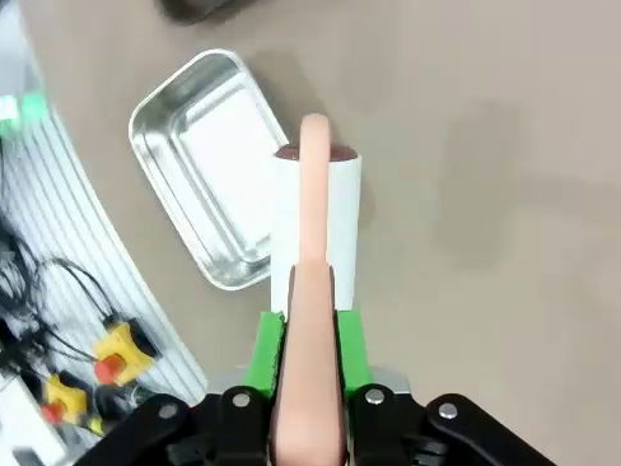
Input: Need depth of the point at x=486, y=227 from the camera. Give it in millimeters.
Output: The point at x=486, y=227 has a depth from the camera of 368 millimeters.
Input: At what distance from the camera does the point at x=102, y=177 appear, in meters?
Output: The camera is separated from the point at x=102, y=177 by 0.474 meters.
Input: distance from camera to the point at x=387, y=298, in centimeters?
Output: The z-distance from the camera to the point at x=387, y=298 is 40.9 centimeters.
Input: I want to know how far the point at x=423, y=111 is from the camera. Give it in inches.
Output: The camera is separated from the point at x=423, y=111 by 14.3 inches.
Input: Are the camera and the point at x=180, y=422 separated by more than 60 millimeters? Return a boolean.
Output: true
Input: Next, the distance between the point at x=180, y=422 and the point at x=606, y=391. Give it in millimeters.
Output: The direct distance between the point at x=180, y=422 and the point at x=606, y=391 works out to 426 millimeters.
